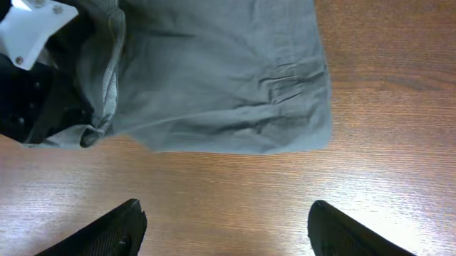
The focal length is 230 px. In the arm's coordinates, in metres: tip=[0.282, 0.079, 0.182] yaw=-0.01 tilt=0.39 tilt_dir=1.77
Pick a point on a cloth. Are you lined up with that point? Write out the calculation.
Cloth: pixel (203, 75)
Going straight down, the gripper lands at: (240, 148)
Gap right in the picture: about -0.045 m
Gap up in the picture: about 0.089 m
Picture right, in the arm's axes = (cos(yaw), sin(yaw)) = (cos(-0.01), sin(-0.01)) = (1.000, -0.010)
Picture up, in the arm's axes = (-sin(yaw), cos(yaw)) = (0.010, 1.000)
Move = gap right * picture right + gap up * picture up = -0.045 * (1.000, -0.010) + 0.089 * (0.010, 1.000) = (-0.044, 0.089) m
New position = tip + move = (0.282, 0.079) + (-0.044, 0.089) = (0.238, 0.168) m
Length of the move = sqrt((-0.044)^2 + 0.089^2) = 0.099 m
Lined up (within 0.02 m)? 0.099 >= 0.02, so no
